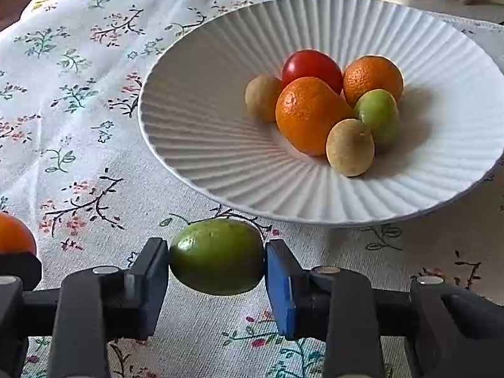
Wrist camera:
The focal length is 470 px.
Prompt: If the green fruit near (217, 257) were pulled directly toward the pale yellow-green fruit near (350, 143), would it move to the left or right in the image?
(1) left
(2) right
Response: (2) right

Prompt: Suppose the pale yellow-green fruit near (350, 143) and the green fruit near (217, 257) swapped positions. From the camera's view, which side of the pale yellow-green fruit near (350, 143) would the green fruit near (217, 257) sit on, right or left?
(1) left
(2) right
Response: (2) right

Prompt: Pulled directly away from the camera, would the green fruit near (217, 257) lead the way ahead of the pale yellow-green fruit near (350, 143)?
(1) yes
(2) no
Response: (2) no

